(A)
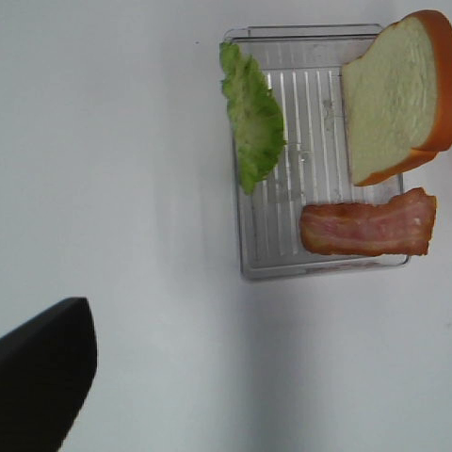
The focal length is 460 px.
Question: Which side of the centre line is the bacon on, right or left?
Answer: right

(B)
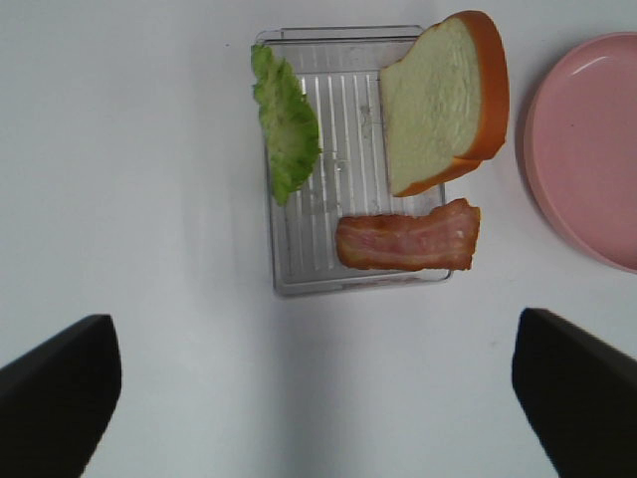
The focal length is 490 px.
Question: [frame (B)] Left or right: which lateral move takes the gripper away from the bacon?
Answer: left

